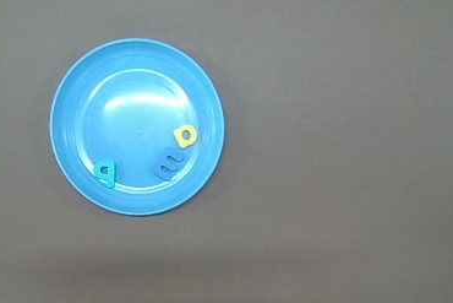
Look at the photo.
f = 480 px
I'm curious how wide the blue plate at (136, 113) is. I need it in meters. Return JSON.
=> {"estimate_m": 0.196}
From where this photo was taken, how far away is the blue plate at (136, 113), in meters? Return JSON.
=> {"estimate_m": 0.552}
